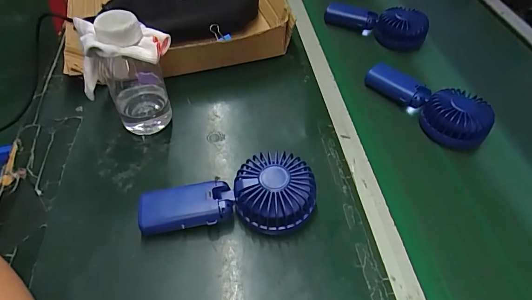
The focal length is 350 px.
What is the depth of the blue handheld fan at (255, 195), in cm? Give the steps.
Edge pixels: (140, 194), (316, 193)
Actual span ≈ 18.6 cm
Apparent span = sqrt((316 - 140)^2 + (194 - 193)^2) = 176 px
Depth = focal length * actual span / apparent span = 350 * 18.6 / 176 = 37.0 cm
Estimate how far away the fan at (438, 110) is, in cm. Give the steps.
Edge pixels: (364, 83), (492, 127)
Actual span ≈ 20.0 cm
Apparent span = sqrt((492 - 364)^2 + (127 - 83)^2) = 135 px
Depth = focal length * actual span / apparent span = 350 * 20.0 / 135 = 51.9 cm
